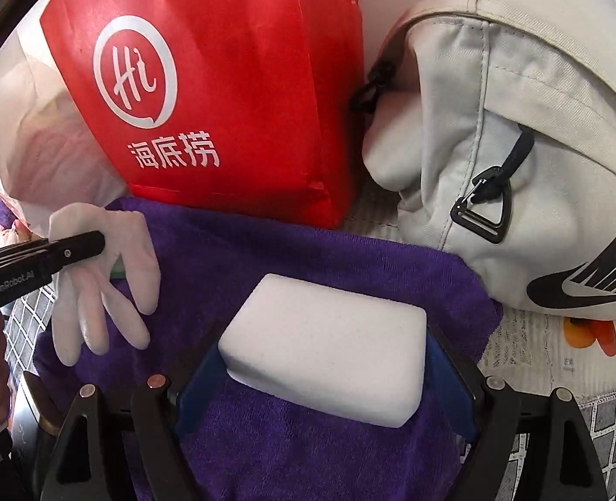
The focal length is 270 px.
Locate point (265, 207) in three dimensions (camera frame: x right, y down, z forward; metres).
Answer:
(-0.029, -0.029, 0.180)

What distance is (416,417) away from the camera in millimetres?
117

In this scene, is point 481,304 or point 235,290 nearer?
point 481,304

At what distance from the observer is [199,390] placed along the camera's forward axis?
7.5cm

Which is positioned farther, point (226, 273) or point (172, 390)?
point (226, 273)

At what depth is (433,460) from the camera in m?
0.092

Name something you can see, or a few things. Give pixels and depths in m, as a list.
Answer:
- white rectangular foam sponge block (325, 351): 0.096 m
- purple terry towel (321, 459): 0.117 m
- black swoosh (549, 292): 0.113 m

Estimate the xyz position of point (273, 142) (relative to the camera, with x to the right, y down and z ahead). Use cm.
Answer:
(-1.9, -5.8, 13.6)

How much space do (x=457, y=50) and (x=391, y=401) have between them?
0.148 metres

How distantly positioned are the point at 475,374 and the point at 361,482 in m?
0.100

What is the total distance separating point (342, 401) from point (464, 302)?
0.086 meters

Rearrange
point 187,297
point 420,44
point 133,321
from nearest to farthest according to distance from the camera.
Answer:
point 420,44 < point 133,321 < point 187,297

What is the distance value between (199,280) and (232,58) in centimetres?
15.9

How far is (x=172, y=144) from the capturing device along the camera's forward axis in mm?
155

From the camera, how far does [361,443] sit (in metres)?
0.120

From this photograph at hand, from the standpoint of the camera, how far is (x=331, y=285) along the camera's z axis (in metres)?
0.173

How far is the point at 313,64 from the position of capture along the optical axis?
0.100m

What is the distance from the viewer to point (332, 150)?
14.9 centimetres
